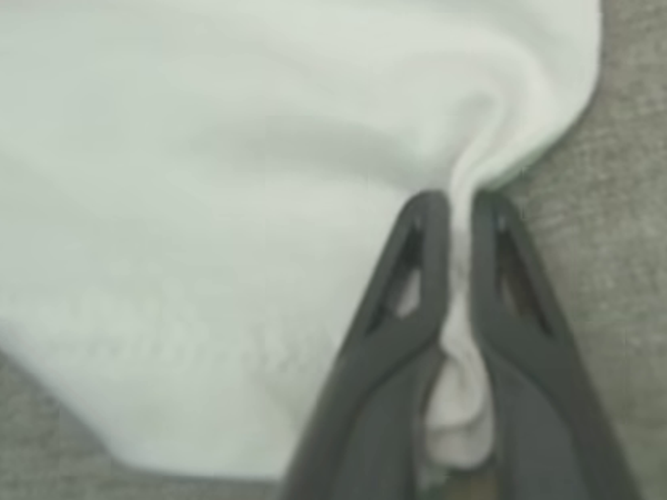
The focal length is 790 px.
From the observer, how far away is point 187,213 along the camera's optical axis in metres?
0.100

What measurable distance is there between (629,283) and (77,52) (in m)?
0.077

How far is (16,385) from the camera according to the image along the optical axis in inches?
4.22

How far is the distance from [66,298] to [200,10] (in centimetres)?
4.2

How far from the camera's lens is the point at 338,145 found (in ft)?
0.321

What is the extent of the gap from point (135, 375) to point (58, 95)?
3.8 centimetres

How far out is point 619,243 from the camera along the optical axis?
0.087m

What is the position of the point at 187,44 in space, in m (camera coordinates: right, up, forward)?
(-0.019, 0.028, 0.107)

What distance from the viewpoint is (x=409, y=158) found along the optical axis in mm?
96

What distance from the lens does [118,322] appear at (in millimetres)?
97

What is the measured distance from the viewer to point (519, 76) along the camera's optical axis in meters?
0.094

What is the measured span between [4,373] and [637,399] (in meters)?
0.078

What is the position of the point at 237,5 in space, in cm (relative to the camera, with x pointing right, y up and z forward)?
(-1.3, 3.4, 10.9)

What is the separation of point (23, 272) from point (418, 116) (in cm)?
5.1

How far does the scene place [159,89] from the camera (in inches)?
4.11

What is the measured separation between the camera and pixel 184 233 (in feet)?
0.325

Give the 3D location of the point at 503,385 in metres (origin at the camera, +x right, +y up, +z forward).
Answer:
(0.016, -0.013, 0.074)

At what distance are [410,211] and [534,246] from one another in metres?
0.016
